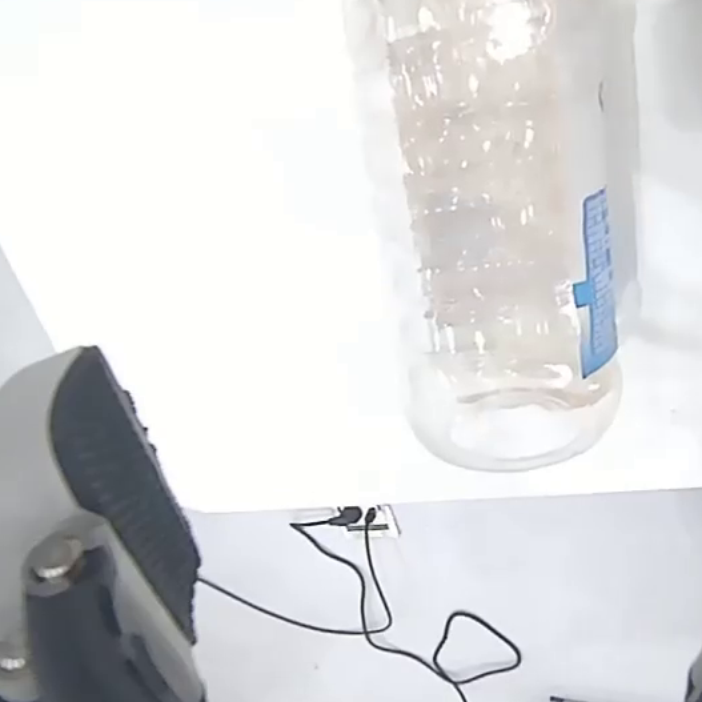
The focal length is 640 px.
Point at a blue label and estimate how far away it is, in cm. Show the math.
Location: (592, 292)
Opposite edges: (588, 195), (598, 370)
Span in the image = sqrt((598 - 588)**2 + (370 - 195)**2) = 175 px
Actual span ~ 4.6 cm
Depth = focal length * actual span / span in the image = 640 * 4.6 / 175 = 16.8 cm
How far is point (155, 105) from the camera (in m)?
0.228
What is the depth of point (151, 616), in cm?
8.7
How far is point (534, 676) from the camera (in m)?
1.168
